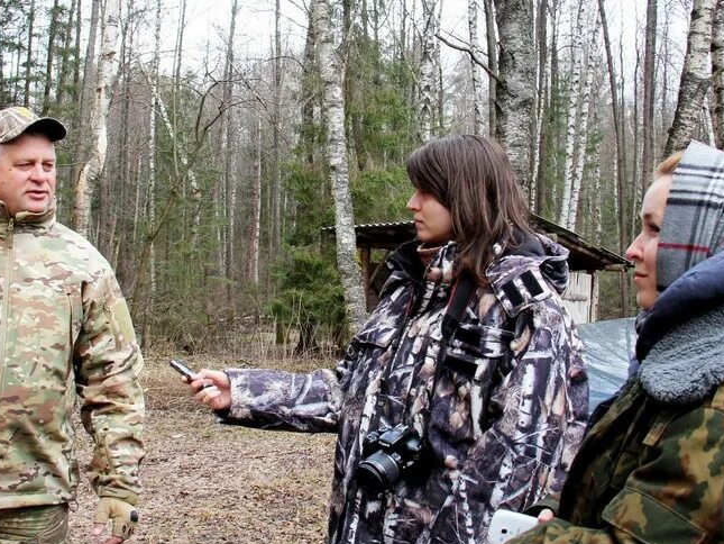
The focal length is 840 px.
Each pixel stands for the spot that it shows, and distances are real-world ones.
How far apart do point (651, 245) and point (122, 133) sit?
3168 cm

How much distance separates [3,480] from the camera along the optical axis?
271cm

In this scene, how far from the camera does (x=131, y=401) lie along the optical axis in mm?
3057

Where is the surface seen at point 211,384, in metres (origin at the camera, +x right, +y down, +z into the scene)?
(-0.50, 0.38, 2.76)

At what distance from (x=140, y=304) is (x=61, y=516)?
15355mm

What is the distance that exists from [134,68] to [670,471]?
1117 inches

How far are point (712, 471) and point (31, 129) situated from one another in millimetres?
2522

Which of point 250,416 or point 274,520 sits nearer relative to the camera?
point 250,416

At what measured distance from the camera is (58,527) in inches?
113

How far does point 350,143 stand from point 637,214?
45.2ft

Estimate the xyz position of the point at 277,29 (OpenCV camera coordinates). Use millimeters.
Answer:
(-3557, -10179, 35130)

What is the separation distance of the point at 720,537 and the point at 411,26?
104 feet

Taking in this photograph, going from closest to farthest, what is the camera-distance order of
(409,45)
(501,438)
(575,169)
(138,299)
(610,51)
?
(501,438) → (138,299) → (575,169) → (610,51) → (409,45)

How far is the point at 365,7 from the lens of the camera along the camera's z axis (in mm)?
20541

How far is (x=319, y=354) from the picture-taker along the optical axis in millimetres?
15829

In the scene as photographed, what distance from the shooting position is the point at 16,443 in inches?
109

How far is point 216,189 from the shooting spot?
122 feet

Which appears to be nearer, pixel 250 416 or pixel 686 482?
pixel 686 482

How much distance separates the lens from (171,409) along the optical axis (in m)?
11.3

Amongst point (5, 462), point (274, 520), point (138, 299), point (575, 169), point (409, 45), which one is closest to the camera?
point (5, 462)

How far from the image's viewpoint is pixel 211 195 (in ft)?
98.8

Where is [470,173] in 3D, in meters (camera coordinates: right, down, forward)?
(0.32, -0.29, 2.53)

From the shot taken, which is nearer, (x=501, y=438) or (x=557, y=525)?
(x=557, y=525)
